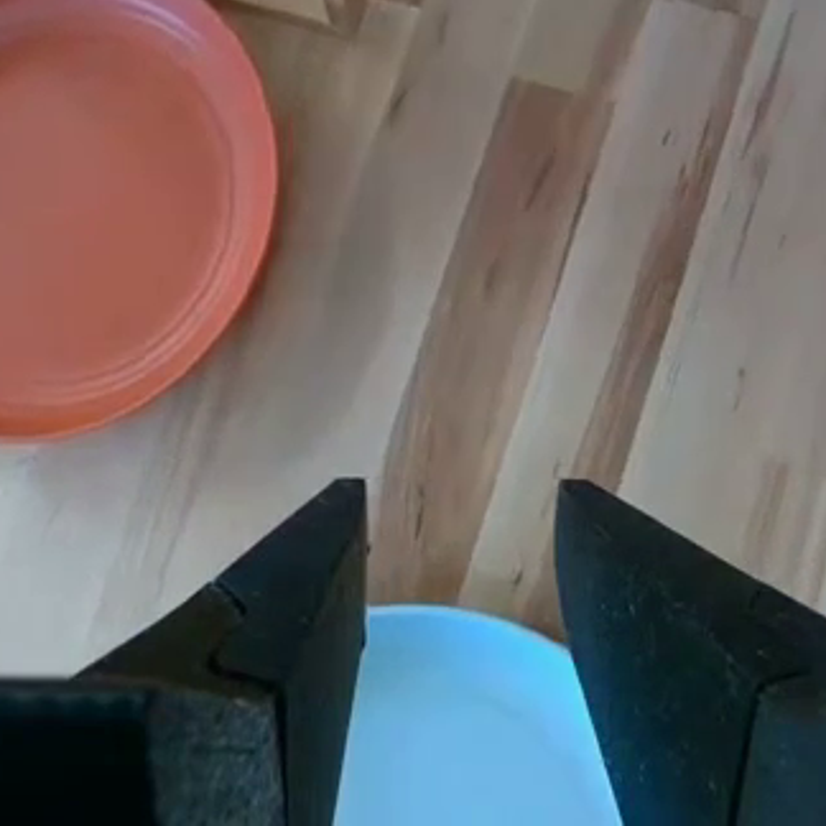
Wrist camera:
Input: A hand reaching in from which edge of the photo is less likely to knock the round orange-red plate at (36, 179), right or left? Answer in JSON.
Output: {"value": "right"}
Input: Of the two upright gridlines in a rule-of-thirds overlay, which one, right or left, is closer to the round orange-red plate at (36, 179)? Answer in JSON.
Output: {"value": "left"}
